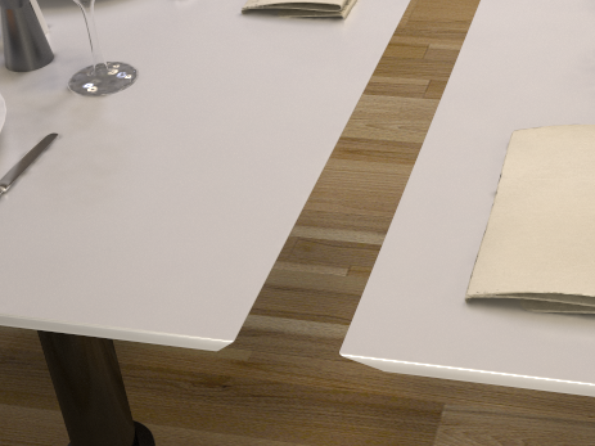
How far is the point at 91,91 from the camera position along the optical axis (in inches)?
54.1

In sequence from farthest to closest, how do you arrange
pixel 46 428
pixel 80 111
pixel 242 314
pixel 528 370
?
1. pixel 46 428
2. pixel 80 111
3. pixel 242 314
4. pixel 528 370

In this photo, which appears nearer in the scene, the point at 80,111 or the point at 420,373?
the point at 420,373

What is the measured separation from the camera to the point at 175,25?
4.94 feet

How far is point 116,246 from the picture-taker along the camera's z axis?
1.13 m

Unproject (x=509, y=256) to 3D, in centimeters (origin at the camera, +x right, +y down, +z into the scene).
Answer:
(19, 3, 102)

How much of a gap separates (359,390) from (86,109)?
85cm

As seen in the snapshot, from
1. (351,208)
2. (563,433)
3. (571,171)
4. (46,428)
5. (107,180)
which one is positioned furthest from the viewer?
(351,208)

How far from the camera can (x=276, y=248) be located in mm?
1097

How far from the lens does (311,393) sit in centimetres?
201

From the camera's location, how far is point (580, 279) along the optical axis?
0.97m

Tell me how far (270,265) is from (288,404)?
96 centimetres

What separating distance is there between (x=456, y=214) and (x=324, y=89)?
11.6 inches

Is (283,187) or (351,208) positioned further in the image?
(351,208)

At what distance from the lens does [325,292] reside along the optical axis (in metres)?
2.22

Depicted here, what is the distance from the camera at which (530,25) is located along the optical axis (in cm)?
141

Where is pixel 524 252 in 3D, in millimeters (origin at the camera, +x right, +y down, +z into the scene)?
(205, 28, 1019)

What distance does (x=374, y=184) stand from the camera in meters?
2.49

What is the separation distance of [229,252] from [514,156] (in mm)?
306

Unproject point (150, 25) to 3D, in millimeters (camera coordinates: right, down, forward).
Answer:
(-192, -260, 1512)

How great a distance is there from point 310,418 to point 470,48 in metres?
0.82

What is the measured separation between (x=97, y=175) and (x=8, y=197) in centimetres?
9

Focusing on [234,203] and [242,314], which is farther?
[234,203]
